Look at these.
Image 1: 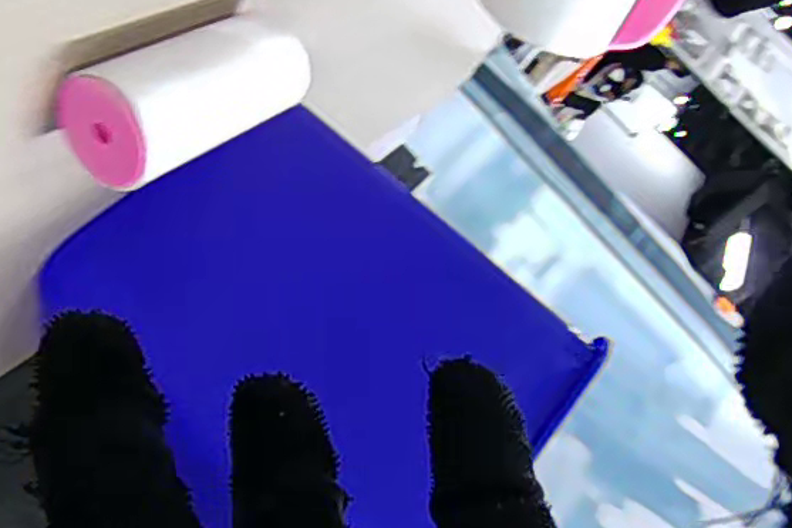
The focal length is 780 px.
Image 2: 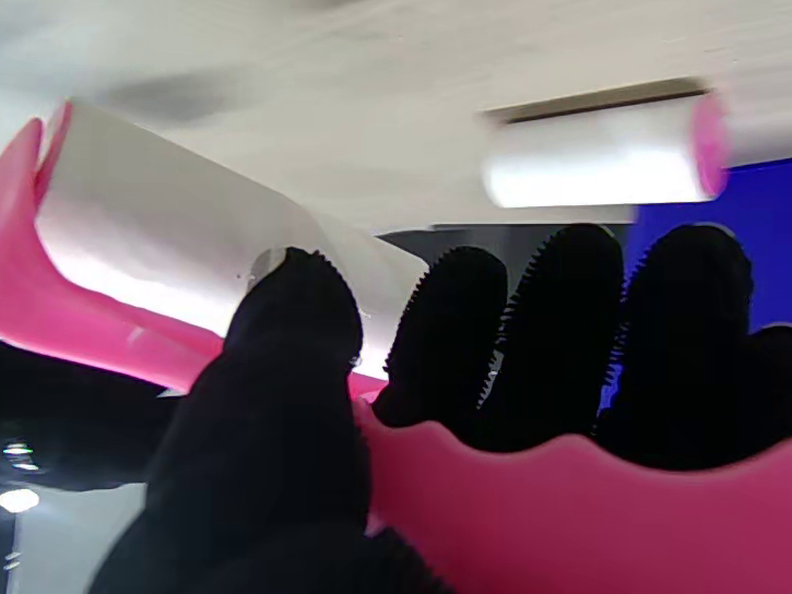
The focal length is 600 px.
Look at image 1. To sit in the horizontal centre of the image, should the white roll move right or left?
right

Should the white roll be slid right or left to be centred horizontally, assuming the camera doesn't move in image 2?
left

